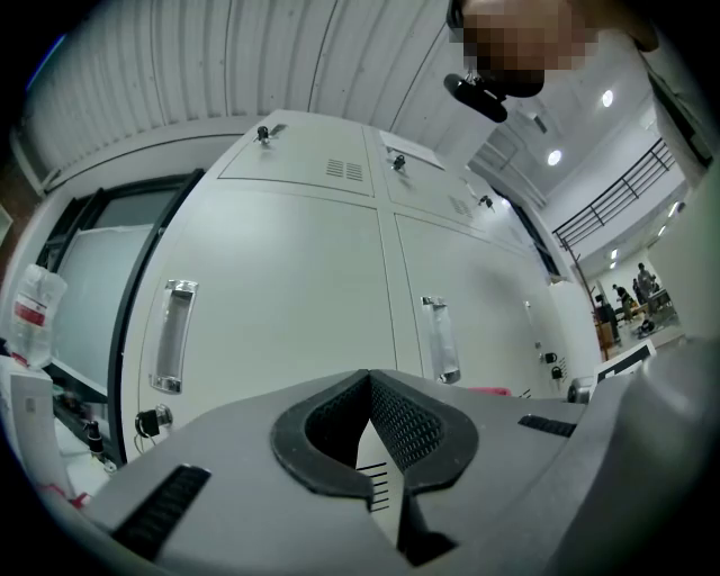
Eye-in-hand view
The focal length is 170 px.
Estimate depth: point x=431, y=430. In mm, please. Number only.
54
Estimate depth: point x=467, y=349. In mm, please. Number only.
196
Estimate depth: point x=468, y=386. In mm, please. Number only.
174
